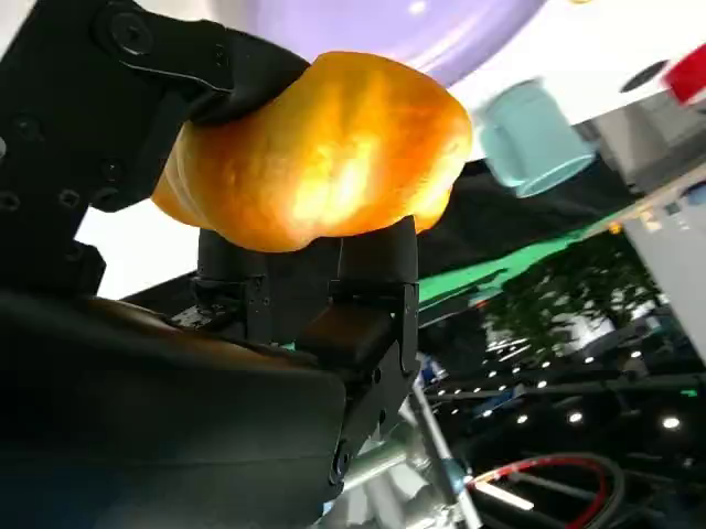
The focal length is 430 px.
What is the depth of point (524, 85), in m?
0.418
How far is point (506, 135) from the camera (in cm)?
41.9
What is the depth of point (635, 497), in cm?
321.4
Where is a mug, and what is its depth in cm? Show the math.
Position in the image: (533, 148)
Edges: (493, 100), (561, 182)
Apparent span = √((561 − 493)² + (182 − 100)²) = 107 px
Real span ≈ 11.0 cm
Distance from the camera = focal length × real span / apparent span = 430 × 11.0 / 107 = 44.2 cm
